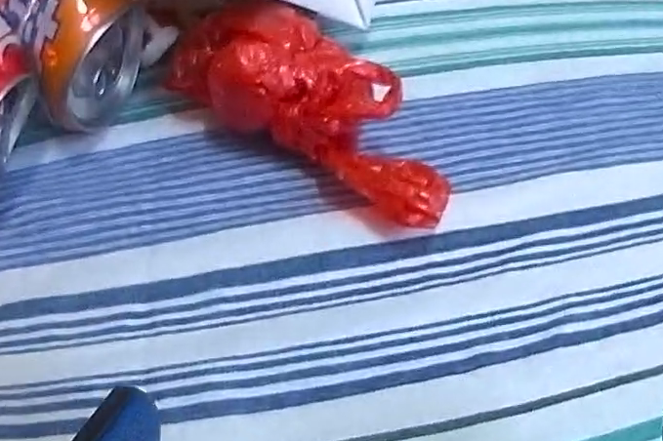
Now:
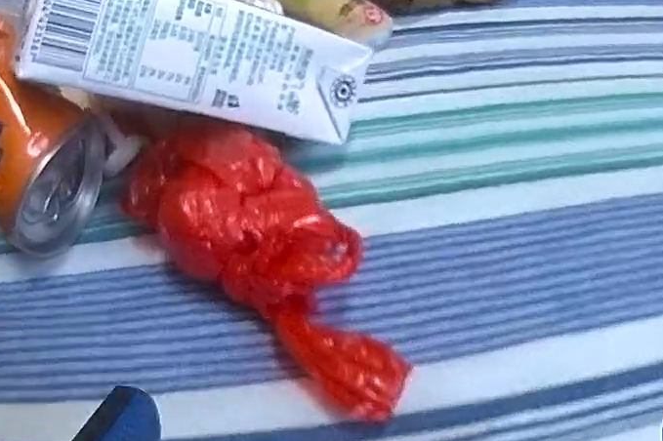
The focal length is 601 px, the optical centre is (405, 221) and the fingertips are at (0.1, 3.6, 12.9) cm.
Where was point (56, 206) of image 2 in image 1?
[103, 81]
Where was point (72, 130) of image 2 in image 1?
[119, 12]
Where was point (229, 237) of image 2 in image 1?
[281, 85]
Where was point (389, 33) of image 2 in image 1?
out of view
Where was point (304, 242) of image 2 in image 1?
[351, 84]
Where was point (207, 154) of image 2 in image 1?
[255, 22]
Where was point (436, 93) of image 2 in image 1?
out of view
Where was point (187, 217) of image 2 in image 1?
[245, 67]
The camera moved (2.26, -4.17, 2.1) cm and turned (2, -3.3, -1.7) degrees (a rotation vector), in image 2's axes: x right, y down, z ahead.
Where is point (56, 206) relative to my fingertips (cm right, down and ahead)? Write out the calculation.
In image 1: (103, 81)
Lens distortion: too large to triangulate
Depth ≈ 18.3 cm
Right of the camera ≈ -12.1 cm
Down from the camera ≈ -0.5 cm
Offset = (right, down, depth) - fingertips = (-12.1, -0.5, 18.3) - (0.1, 3.6, 12.9) = (-12.2, -4.1, 5.4) cm
Between the fingers? no
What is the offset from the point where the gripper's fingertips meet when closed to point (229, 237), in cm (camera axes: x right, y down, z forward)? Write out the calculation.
In image 1: (281, 85)
Lens distortion: small
With the camera's turn undone = (281, 85) rotated by (-2, 3.3, 1.7) degrees = (321, 105)
Disparity in y = 105 - 237 = -132 px
Pixels from centre = 105 - 221 = -116 px
Depth = (focal length × move down - pixels from centre × move ahead) / disparity = (601 × (-4.17) - (-116) × 2.1) / (-132) = (-2506.17 - (-243.6)) / (-132) = -2262.57 / (-132) = 17.1 cm
Right of the camera ≈ -5.2 cm
Down from the camera ≈ 0.5 cm
Offset = (right, down, depth) - fingertips = (-5.2, 0.5, 17.1) - (0.1, 3.6, 12.9) = (-5.3, -3.1, 4.2) cm
Between the fingers? no
